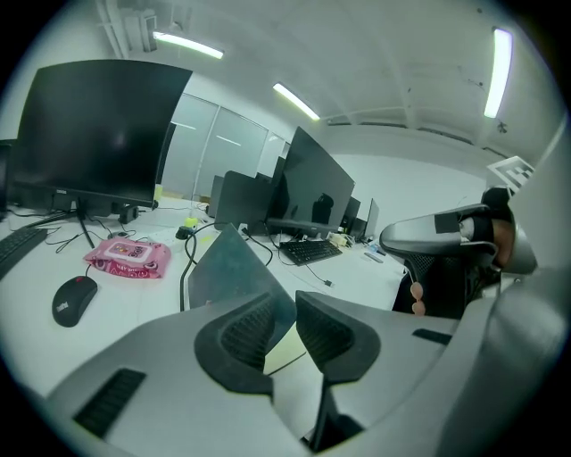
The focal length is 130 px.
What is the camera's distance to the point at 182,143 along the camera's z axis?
1958 mm

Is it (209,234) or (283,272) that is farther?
(209,234)

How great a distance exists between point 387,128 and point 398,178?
1519 mm

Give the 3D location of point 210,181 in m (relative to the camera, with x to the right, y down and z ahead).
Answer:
(-1.565, -0.926, 2.571)

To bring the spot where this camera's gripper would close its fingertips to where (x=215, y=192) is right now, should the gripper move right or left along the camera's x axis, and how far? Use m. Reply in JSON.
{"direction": "left", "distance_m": 0.370}

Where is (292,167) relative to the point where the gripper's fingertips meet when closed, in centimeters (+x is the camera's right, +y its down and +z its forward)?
(1.9, -26.5, 35.8)

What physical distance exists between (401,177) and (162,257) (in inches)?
147.98

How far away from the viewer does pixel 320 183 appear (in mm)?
610

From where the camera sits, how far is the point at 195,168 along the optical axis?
2299mm

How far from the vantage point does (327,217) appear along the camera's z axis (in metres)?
0.773

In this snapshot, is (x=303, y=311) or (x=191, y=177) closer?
(x=303, y=311)

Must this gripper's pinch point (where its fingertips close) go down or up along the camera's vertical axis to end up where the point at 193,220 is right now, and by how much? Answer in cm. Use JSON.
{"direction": "up", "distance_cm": 7.1}

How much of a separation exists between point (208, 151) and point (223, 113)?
0.862 m

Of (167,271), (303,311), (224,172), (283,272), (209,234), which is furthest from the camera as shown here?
(224,172)

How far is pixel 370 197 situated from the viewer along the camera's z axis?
286.4 cm

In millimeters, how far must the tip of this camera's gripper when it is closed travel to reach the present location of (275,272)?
298

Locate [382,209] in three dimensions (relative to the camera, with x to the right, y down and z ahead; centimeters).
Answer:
(218.5, -36.8, 265.7)

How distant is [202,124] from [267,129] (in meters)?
1.480

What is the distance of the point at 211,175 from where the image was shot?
2.547 meters

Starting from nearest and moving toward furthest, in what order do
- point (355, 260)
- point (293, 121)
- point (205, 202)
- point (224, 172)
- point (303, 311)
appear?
point (303, 311)
point (355, 260)
point (205, 202)
point (224, 172)
point (293, 121)

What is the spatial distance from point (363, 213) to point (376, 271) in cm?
271.9

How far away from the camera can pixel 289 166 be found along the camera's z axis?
0.460 m

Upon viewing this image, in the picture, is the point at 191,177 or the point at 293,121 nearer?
the point at 191,177

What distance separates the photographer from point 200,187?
2.496 meters

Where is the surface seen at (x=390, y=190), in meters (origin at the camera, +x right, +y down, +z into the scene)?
(2.370, -0.790, 2.556)

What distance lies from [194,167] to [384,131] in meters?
4.572

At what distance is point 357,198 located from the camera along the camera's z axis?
309.1 centimetres
